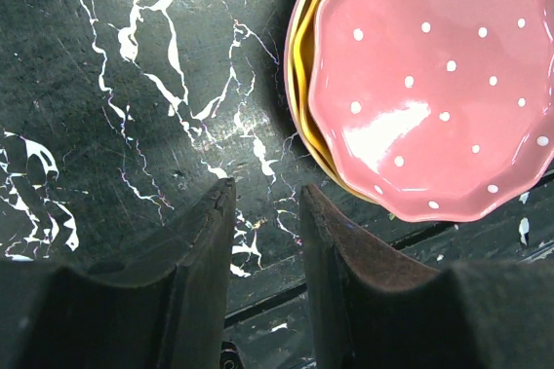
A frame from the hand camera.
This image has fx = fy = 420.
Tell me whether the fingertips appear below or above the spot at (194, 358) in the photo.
Above.

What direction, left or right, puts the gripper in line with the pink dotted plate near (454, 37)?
Right.

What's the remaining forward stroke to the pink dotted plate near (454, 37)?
0.140 metres.

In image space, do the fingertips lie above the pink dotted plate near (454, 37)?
No.

